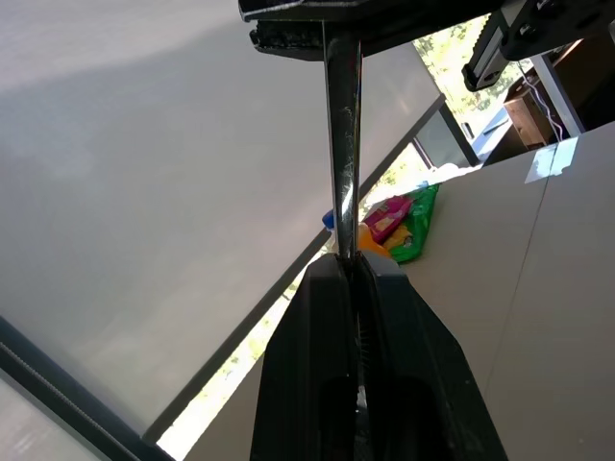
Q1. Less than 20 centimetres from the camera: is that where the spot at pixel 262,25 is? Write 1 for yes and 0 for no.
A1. 1

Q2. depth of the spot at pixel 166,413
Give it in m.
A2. 0.680 metres.

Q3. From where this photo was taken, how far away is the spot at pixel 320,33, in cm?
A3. 9.8 centimetres.

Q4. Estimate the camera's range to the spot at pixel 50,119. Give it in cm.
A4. 62.8 centimetres.

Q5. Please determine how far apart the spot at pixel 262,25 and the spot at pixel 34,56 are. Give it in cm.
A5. 72.7 centimetres.

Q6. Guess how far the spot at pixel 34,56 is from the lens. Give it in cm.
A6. 62.2 centimetres.

